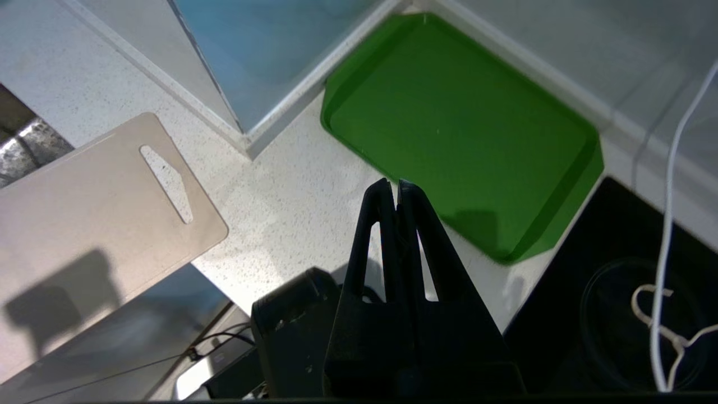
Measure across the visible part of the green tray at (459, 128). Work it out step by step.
True size ≈ 43.1 cm
Endpoints: (355, 51), (573, 214)
Size in the image = √((573 - 355)² + (214 - 51)²) = 272 px
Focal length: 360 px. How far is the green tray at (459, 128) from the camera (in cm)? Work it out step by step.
Distance = focal length × true size / size in the image = 360 × 43.1 / 272 = 57.0 cm
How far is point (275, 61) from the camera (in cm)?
46.9
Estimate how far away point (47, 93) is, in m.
0.579
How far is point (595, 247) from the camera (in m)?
0.520
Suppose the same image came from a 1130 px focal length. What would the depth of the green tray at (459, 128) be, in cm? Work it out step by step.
Distance = focal length × true size / size in the image = 1130 × 43.1 / 272 = 179.1 cm
